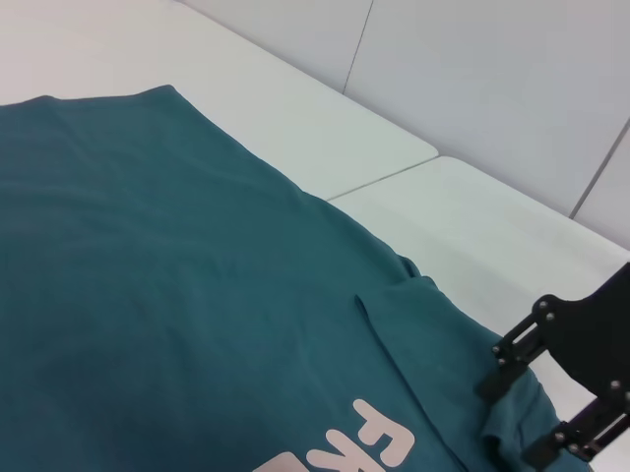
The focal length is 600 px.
Guess how far the pale panelled wall at <492, 79> is from the lens. Roughly is fine.
80 cm
What's the depth to pixel <314, 183>? Roughly is fine.
66 cm
Estimate the distance from the camera to pixel <211, 225>. Roughly is fine.
53 cm
More than 30 cm between the camera and pixel <473, 258>?
Yes
Is pixel <432, 375> further back in the scene than pixel <393, 80>?
No
